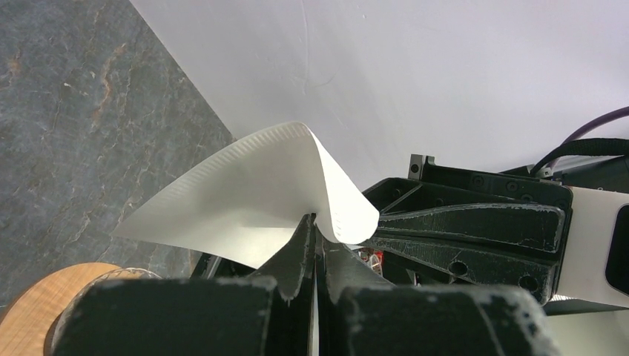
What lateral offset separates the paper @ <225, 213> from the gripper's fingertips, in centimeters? Relative to the jaws, the side-to-side position of the paper @ <225, 213> is 4.7 cm left.
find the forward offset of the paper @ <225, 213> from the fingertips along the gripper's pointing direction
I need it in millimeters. To be level with the paper @ <225, 213>, the gripper must still advance 11 mm.
